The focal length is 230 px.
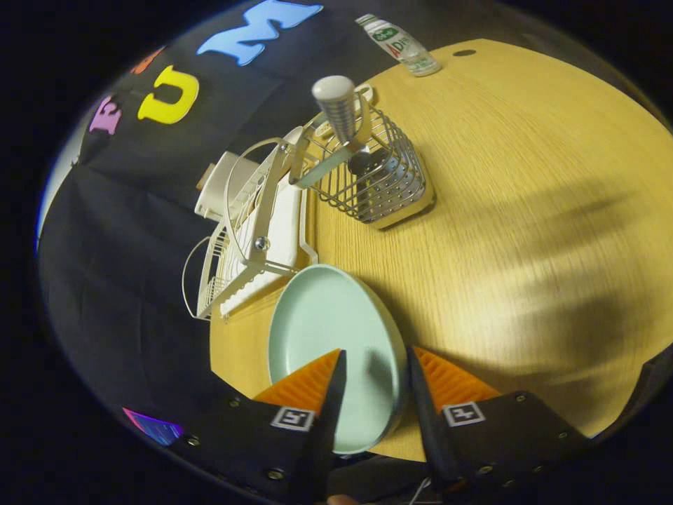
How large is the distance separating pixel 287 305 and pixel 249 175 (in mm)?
532

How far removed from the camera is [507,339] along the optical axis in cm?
10.4

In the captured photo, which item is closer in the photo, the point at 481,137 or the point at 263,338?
the point at 481,137

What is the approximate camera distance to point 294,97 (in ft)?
1.858

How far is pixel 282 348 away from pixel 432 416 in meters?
0.230

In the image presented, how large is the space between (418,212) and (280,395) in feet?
0.607

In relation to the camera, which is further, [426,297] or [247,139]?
[247,139]

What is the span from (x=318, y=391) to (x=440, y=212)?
16.9 centimetres

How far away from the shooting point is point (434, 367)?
0.340 ft

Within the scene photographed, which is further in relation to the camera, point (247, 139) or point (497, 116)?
point (247, 139)

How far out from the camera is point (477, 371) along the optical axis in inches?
4.34

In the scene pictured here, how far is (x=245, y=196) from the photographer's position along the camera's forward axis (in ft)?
1.837

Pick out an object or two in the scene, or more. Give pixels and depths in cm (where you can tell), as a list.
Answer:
- spoon [338, 113]: 8.2 cm
- pale green plate [327, 330]: 21.5 cm
- white box [219, 186]: 53.4 cm
- wire basket [376, 179]
- plastic bottle [401, 45]
- white dish rack [250, 231]

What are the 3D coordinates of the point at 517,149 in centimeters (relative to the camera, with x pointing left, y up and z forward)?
(-14.3, 10.3, 12.7)

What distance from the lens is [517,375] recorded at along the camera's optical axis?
88 mm

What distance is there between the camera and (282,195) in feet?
1.358

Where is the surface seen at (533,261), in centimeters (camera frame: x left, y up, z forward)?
(-12.3, -0.5, 10.6)

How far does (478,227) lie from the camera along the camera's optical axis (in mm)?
143
